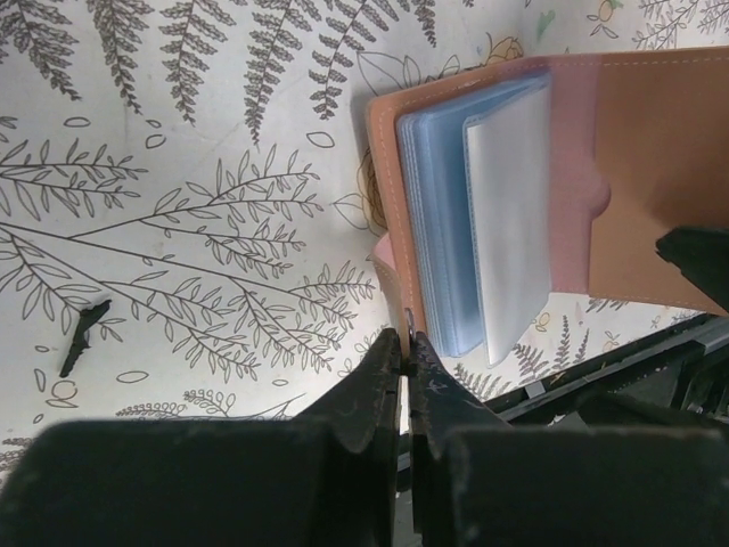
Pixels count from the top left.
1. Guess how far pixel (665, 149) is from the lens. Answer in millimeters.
Looking through the camera, pixel (665, 149) is about 164 mm away.
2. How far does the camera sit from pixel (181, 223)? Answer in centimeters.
In camera coordinates, pixel (181, 223) has a depth of 14.1 cm.
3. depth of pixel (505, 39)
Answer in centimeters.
The distance from the camera to pixel (505, 39) is 17.1 cm.
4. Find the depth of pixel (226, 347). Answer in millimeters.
The estimated depth of pixel (226, 347) from the camera is 160 mm.
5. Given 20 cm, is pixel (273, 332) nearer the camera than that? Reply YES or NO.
YES
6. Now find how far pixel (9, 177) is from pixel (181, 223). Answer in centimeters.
Pixel (181, 223) and pixel (9, 177) sit about 3.8 cm from each other.
